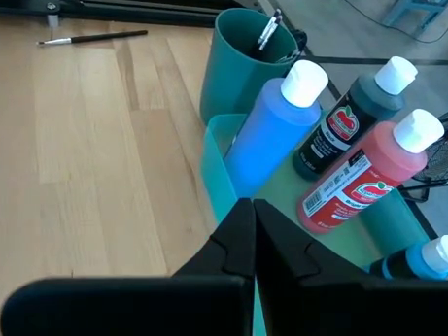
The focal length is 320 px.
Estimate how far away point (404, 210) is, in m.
0.322
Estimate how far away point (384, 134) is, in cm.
25.2
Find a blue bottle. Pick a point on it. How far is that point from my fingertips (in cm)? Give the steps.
Where the fingertips would meet: at (255, 212), depth ≈ 10.9 cm
Blue bottle: at (286, 113), depth ≈ 23.0 cm
Forward = object depth - fingertip depth = 23.0 - 10.9 = 12.1 cm
Right of the fingertips ≈ 3.4 cm
Down from the fingertips ≈ -5.2 cm
Straight-line distance = sqrt(forward^2 + right^2 + down^2) = sqrt(12.1^2 + 3.4^2 + (-5.2)^2) = 13.6 cm
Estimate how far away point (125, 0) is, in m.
0.466
